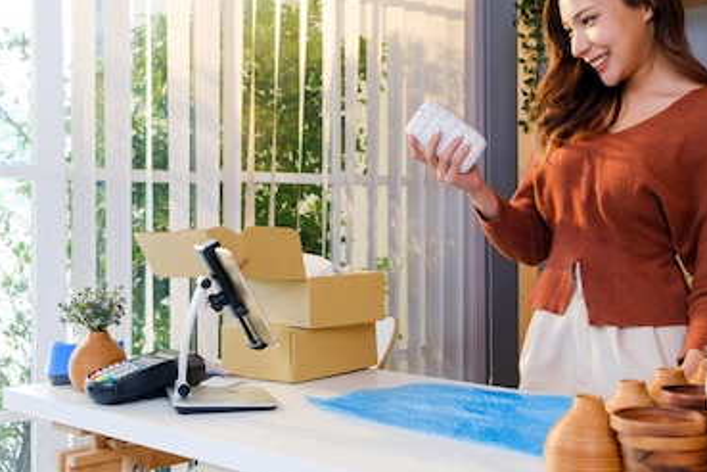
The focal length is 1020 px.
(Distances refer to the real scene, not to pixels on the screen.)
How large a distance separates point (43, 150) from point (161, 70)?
387 mm

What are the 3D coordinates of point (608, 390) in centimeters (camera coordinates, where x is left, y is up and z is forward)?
(-45, -27, 178)

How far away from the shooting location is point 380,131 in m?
3.28

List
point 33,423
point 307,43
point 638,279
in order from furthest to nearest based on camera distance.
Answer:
1. point 307,43
2. point 33,423
3. point 638,279

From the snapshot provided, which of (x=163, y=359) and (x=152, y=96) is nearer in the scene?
(x=163, y=359)

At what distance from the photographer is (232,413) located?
1644 millimetres

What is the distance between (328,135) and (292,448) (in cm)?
177

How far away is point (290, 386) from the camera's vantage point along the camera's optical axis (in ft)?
6.20

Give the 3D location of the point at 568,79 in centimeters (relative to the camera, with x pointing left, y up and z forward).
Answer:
(-40, 29, 190)

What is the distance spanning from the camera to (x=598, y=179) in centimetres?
180

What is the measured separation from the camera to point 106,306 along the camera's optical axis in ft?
6.15

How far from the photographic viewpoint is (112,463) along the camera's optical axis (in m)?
1.83

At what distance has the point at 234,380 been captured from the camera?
1.96 metres

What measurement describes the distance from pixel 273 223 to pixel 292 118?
317 millimetres

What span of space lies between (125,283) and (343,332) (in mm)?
787

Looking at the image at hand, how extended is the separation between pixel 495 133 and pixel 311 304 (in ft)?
6.20

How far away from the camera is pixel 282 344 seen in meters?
1.92

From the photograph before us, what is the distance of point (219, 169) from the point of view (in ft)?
9.11

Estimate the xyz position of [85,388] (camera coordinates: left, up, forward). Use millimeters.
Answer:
(469, -266, 1796)

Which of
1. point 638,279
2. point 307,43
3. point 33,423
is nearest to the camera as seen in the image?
point 638,279

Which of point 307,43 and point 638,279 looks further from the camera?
point 307,43

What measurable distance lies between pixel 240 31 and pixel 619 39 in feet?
4.32

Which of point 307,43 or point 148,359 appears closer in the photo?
point 148,359
